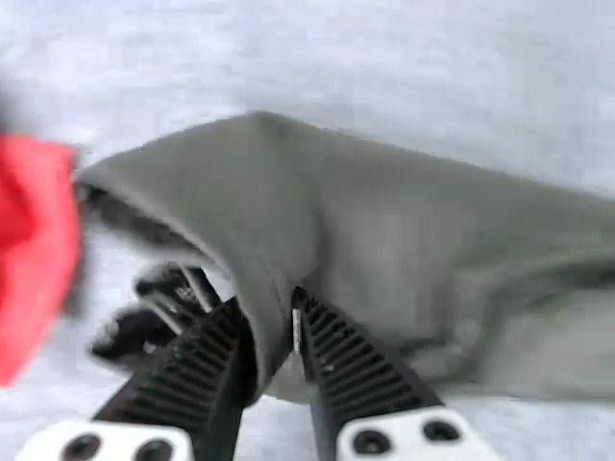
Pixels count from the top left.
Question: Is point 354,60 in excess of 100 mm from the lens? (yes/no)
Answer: Yes

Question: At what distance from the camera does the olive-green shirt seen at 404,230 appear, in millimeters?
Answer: 216

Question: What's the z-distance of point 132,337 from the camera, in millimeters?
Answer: 216

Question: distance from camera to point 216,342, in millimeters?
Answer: 103

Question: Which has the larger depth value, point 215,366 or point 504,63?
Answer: point 504,63

